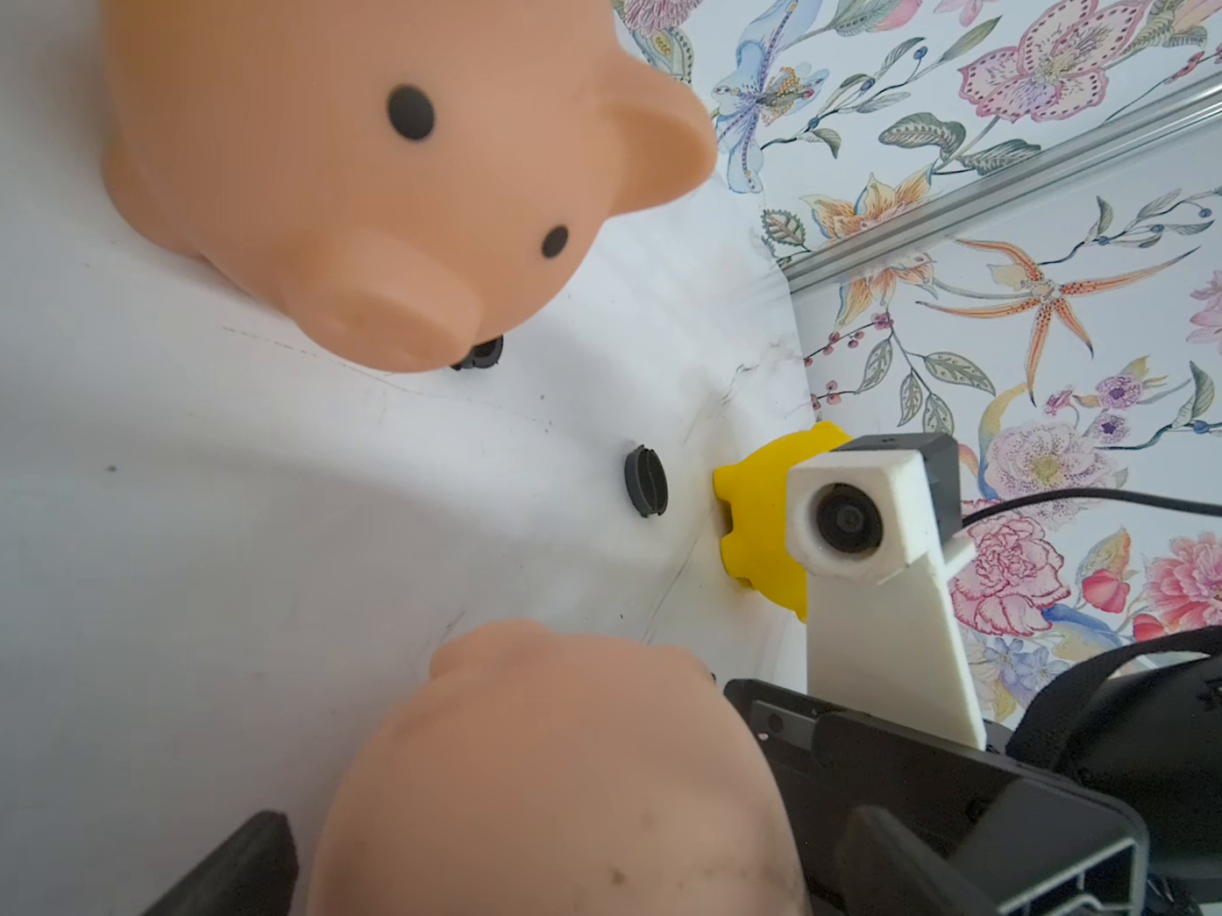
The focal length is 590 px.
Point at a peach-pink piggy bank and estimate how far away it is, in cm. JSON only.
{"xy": [395, 159], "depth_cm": 9.4}
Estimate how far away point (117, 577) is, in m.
0.11
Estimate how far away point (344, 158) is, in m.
0.09
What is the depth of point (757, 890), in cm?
8.4
